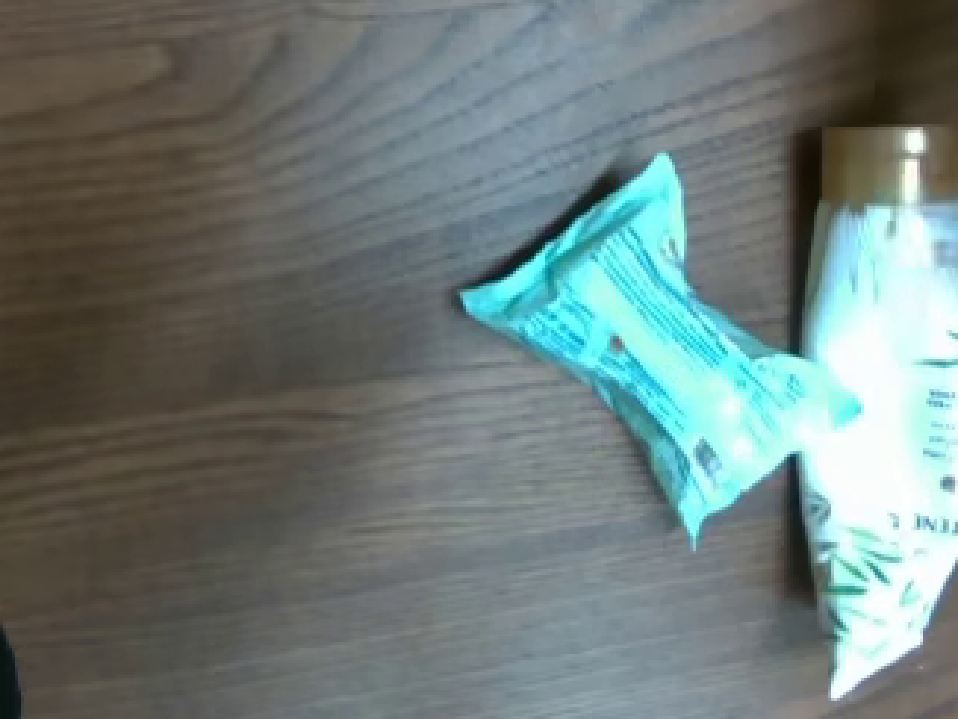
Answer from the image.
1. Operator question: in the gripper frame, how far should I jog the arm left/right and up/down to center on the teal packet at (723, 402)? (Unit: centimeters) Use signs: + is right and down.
[+7.6, +9.5]
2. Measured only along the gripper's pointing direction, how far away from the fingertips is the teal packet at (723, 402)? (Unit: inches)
8.4
